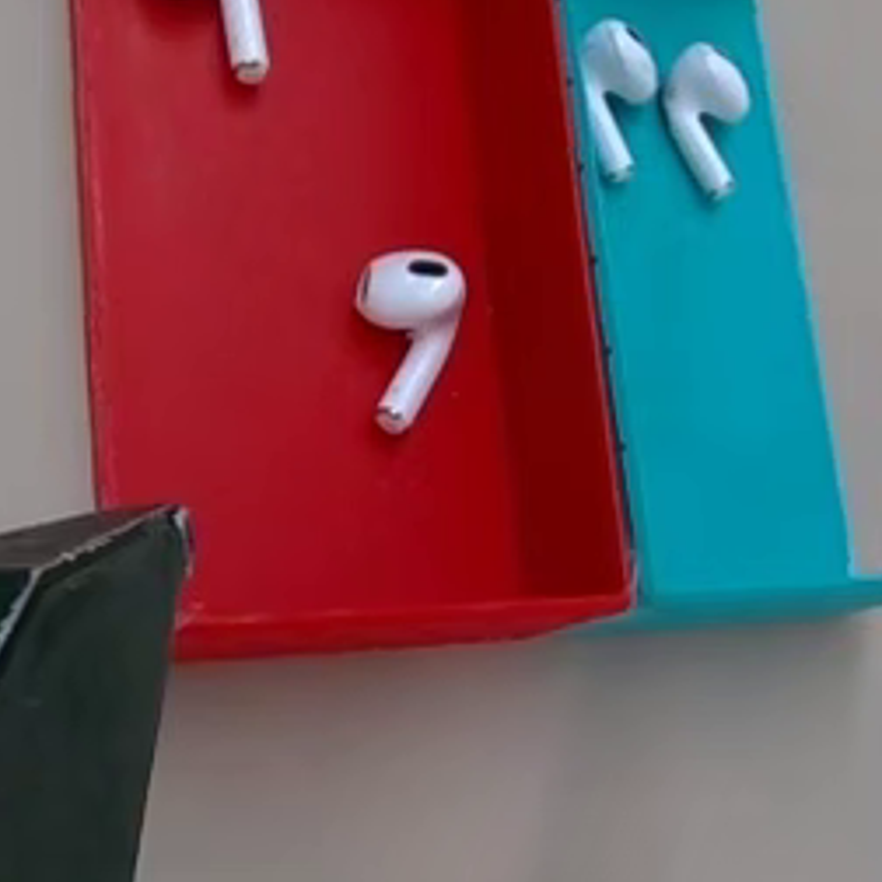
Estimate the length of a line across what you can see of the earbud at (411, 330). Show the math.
Actual size ≈ 2.9 cm
Opposite edges: (411, 250), (411, 425)
Size in pixels = 425 - 250 = 175 px
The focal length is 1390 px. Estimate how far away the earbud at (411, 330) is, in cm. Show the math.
Depth = focal length · actual size / size in pixels = 1390 · 2.9 / 175 = 23.0 cm
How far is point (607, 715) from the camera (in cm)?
23.6
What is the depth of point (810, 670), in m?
0.26
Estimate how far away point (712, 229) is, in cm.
27.6
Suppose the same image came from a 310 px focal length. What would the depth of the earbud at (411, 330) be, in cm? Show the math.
Depth = focal length · actual size / size in pixels = 310 · 2.9 / 175 = 5.1 cm
